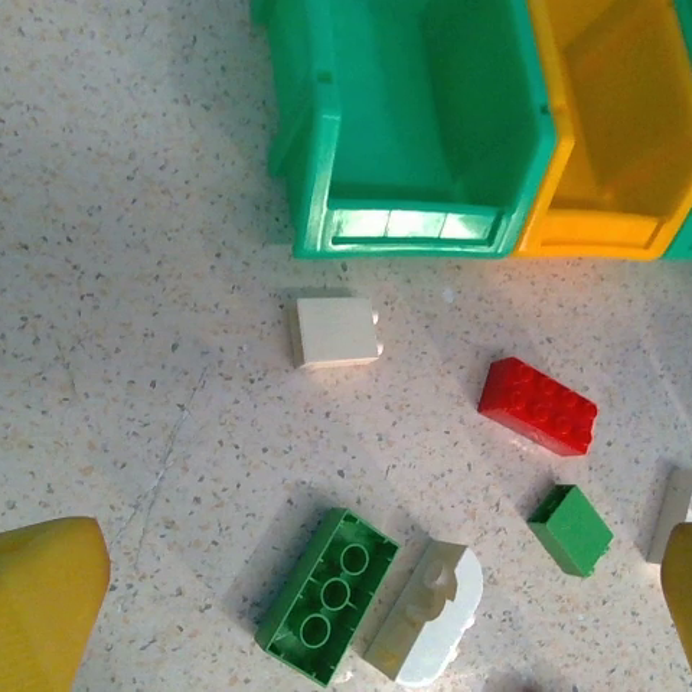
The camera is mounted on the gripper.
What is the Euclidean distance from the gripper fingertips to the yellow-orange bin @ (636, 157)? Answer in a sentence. It's 13.6 inches.
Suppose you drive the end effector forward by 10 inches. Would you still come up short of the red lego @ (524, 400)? nope
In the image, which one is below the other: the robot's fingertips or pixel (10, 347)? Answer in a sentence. In the image, the robot's fingertips are below pixel (10, 347).
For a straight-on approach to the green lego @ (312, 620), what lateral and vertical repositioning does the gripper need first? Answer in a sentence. Translate 1.2 inches left and 5.4 inches down.
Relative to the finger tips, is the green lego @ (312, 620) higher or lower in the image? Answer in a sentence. The green lego @ (312, 620) is lower in the image.
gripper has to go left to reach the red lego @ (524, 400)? nope
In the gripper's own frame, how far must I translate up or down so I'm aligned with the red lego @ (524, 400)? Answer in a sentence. The gripper should go 3.4 inches down.
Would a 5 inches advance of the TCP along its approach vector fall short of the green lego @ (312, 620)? nope
